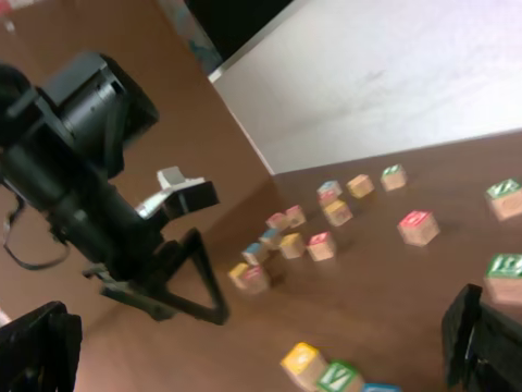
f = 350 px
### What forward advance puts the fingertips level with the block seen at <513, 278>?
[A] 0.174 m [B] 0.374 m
A

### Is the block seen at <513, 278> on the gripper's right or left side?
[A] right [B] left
A

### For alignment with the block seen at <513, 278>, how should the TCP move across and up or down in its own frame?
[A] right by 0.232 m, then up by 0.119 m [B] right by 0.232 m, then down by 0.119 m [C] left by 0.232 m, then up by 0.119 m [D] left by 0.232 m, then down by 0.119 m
B

